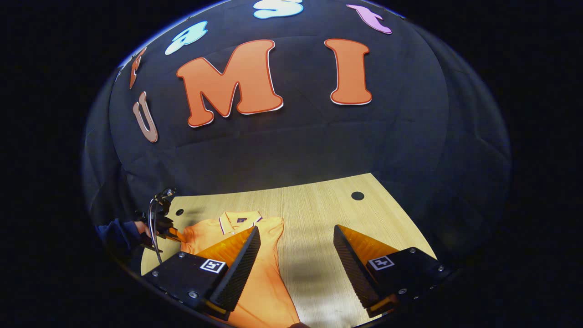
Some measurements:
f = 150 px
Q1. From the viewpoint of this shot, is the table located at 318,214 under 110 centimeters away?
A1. Yes.

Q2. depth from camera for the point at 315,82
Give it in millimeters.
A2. Roughly 381 millimeters.

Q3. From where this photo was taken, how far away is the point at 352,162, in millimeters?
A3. Roughly 593 millimeters.

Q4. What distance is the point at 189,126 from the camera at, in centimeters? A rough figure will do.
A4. Roughly 42 centimeters.

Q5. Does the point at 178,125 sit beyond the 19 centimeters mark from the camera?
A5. Yes.

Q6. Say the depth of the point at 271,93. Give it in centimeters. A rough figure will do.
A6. Roughly 39 centimeters.

